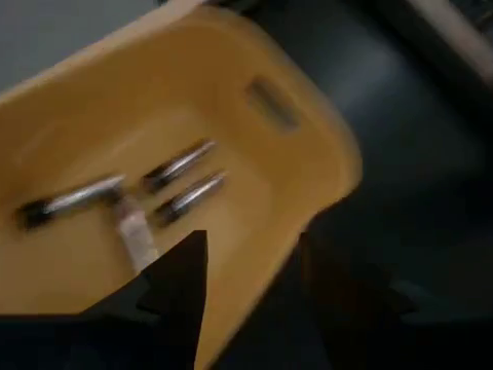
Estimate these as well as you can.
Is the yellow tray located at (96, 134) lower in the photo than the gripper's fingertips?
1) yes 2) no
2)
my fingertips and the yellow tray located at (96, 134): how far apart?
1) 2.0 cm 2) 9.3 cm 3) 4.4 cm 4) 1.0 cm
2)
